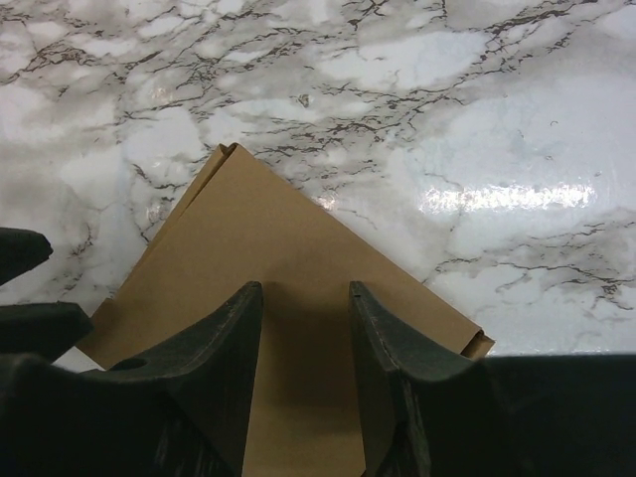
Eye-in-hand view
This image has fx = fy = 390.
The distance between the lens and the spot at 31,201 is 21 cm.
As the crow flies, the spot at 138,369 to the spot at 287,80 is 15 cm.
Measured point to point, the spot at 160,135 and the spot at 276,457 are 16 cm apart.
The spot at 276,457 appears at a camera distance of 15 cm.
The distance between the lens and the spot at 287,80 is 19 cm.
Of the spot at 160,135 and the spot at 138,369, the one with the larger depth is the spot at 160,135.
